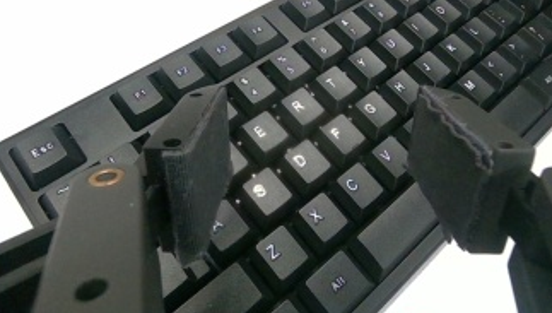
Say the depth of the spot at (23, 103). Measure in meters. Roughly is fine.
Estimated at 0.16 m.
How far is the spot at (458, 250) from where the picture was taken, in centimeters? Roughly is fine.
Approximately 14 cm.
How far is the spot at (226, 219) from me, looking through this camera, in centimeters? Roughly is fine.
Estimated at 13 cm.
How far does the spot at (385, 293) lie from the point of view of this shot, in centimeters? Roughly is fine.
13 cm, roughly.
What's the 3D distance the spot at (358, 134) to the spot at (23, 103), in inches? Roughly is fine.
About 5 in apart.
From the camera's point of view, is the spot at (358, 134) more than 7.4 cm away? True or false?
true
